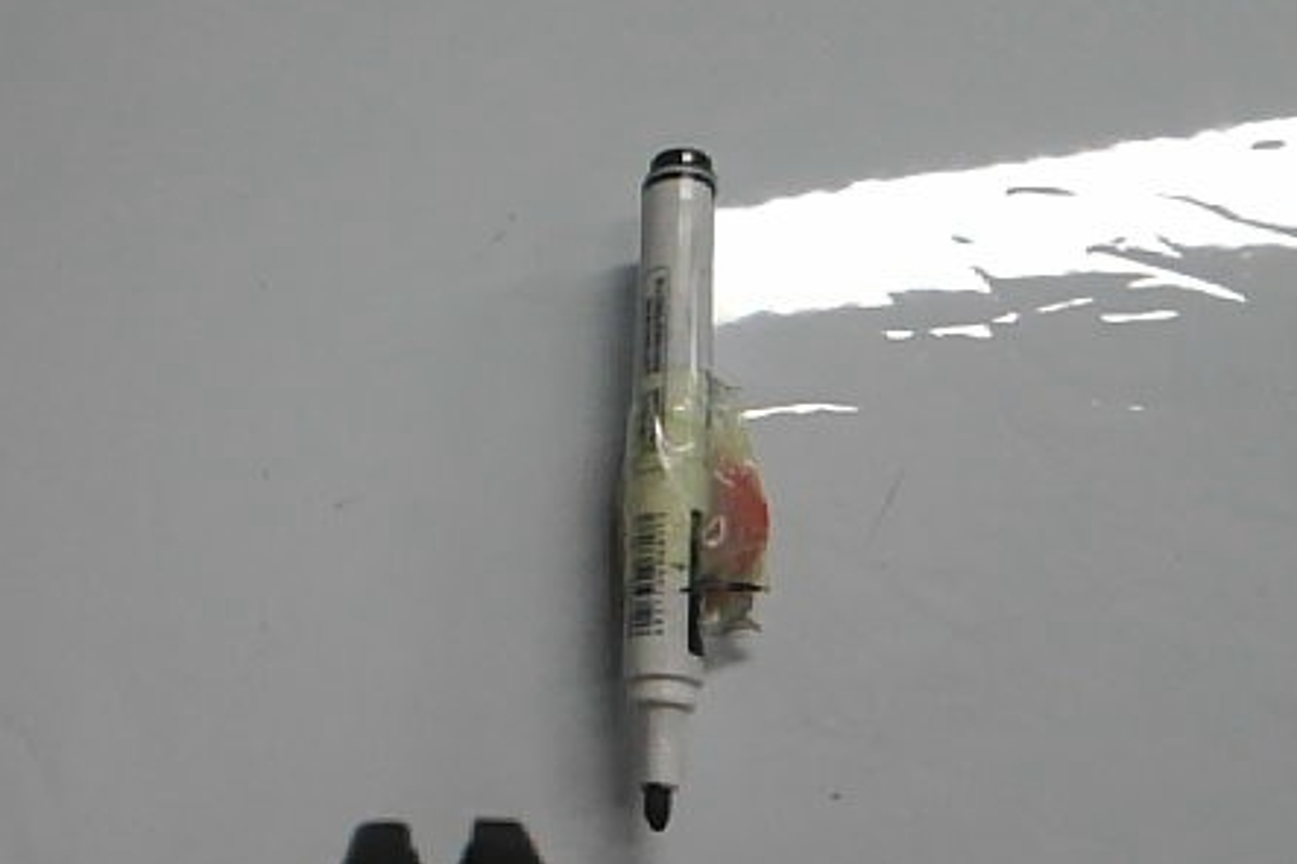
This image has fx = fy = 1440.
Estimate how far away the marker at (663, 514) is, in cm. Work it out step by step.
Physical size ≈ 13.6 cm
Edges: (657, 830), (672, 150)
Apparent size = √((672 - 657)² + (830 - 150)²) = 680 px
Depth = focal length · physical size / apparent size = 1440 · 13.6 / 680 = 28.8 cm
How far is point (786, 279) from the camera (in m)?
0.314
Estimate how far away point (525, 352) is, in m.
0.313
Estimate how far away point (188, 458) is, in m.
0.311
